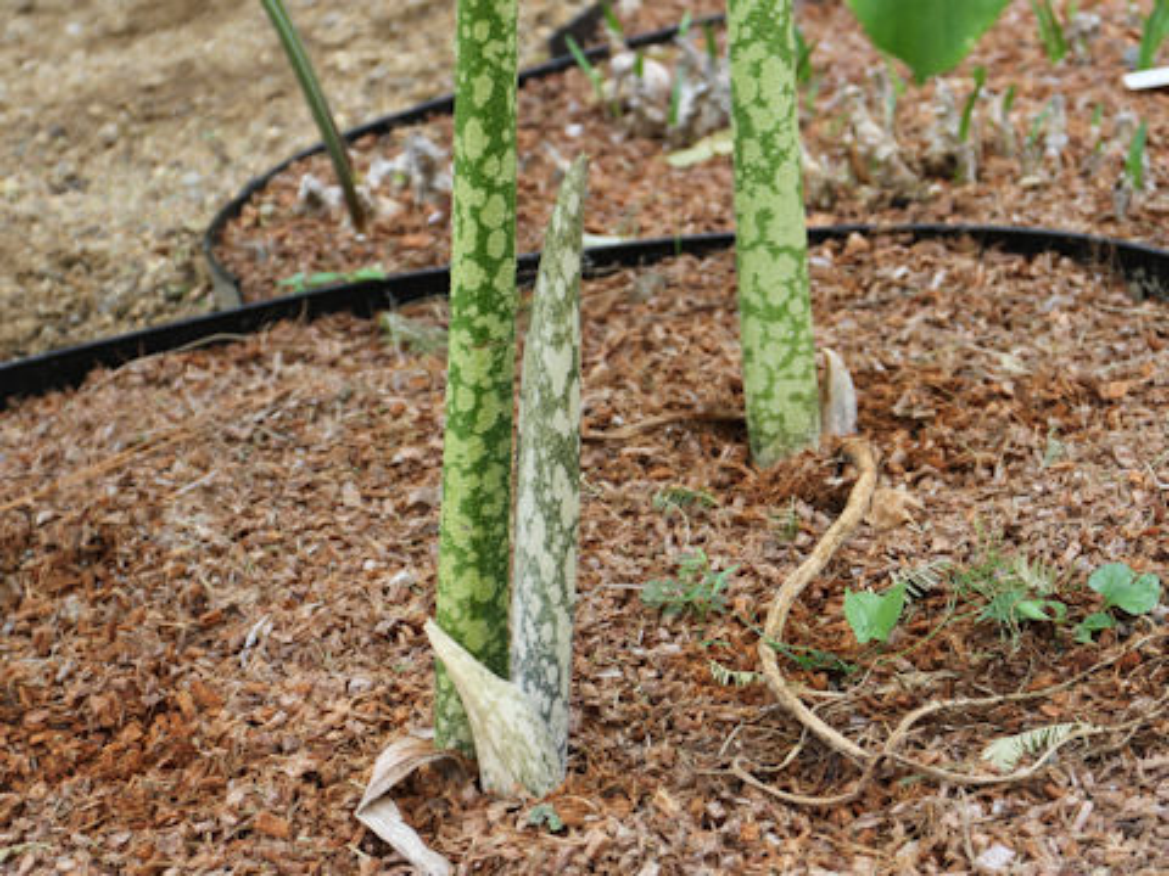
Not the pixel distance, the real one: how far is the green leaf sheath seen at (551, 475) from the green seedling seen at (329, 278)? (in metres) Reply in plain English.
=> My estimate is 0.83 metres.
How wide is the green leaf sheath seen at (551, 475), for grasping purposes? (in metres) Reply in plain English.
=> 0.03 metres or so.
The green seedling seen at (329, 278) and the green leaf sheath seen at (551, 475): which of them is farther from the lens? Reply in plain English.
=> I'd go with the green seedling.
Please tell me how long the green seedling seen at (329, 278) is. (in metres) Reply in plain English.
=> My estimate is 0.11 metres.
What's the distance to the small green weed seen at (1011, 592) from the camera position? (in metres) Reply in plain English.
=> Approximately 1.27 metres.
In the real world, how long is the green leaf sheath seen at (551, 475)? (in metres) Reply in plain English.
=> Around 0.36 metres long.
